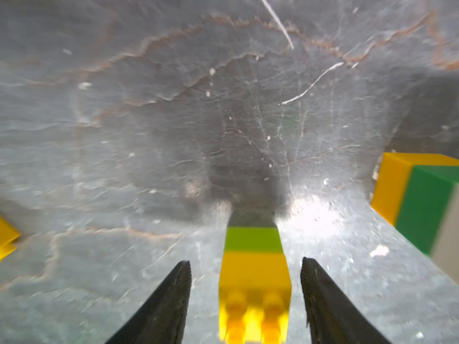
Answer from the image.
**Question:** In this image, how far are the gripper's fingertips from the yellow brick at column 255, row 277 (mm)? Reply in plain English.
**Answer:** From the end effector fingertips to the yellow brick at column 255, row 277 it is 11 mm.

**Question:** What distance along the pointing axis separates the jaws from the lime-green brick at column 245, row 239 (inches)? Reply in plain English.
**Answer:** The forward distance from the fingertips along the approach axis to the lime-green brick at column 245, row 239 is 0.6 in.

